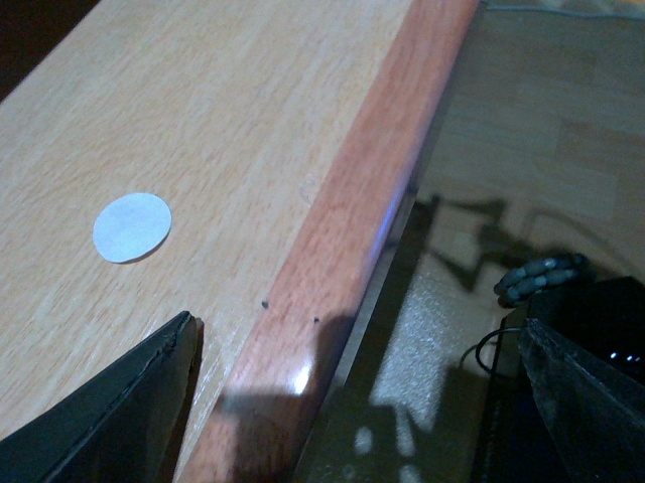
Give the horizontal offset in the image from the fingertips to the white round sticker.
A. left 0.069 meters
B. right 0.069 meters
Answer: A. left 0.069 meters
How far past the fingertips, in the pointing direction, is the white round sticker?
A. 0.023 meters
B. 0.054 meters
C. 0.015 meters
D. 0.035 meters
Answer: D. 0.035 meters
